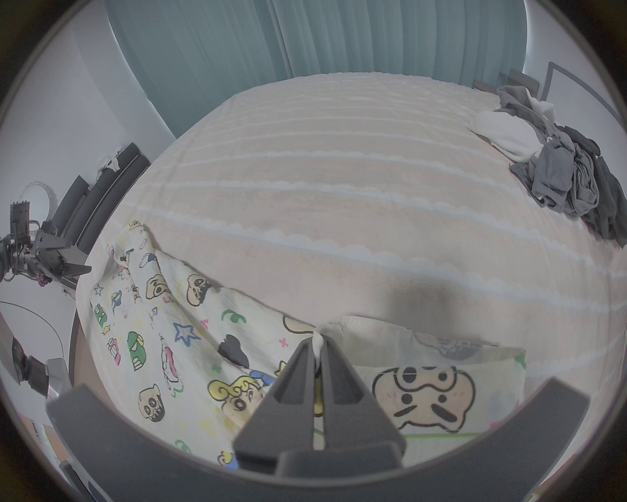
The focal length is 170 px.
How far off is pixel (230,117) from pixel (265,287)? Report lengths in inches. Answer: About 26.5 in.
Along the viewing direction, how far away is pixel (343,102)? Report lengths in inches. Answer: About 13.7 in.
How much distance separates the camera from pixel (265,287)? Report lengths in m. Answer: About 0.149 m.
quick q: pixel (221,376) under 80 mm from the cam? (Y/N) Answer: N.
